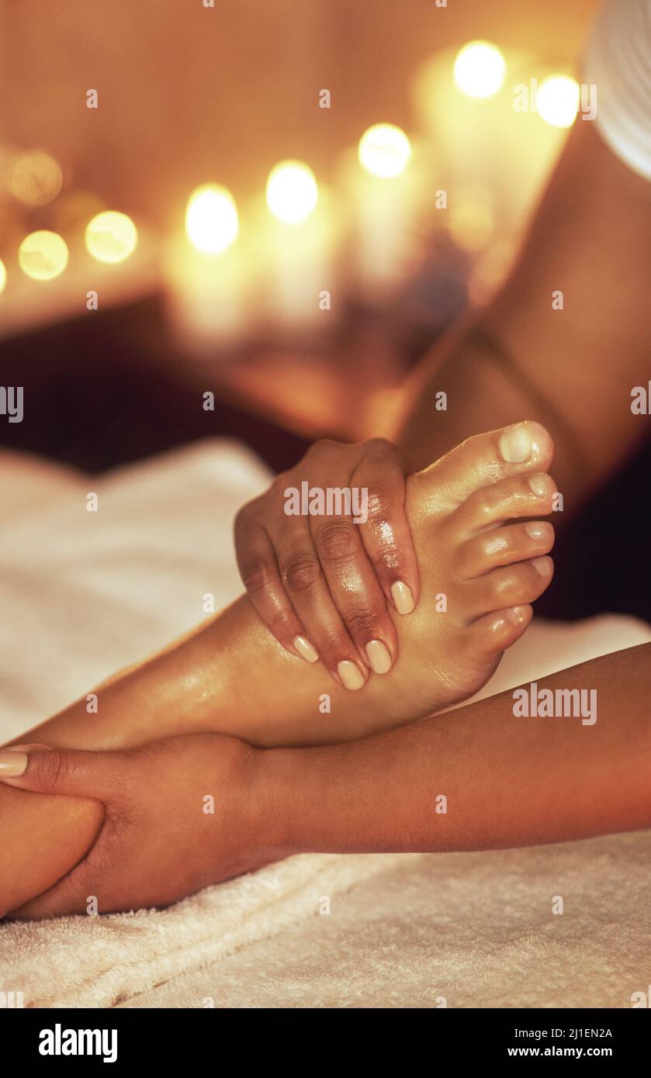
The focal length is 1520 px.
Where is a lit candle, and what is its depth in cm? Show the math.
Location: (384, 204)
Endpoints: (382, 288), (384, 124)
Size in the image = √((384 − 382)² + (288 − 124)²) = 164 px
True size ≈ 12.0 cm
Distance from the camera = focal length × true size / size in the image = 1520 × 12.0 / 164 = 111.2 cm
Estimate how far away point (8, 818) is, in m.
0.498
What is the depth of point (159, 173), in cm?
120.5
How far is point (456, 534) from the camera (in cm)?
50.2
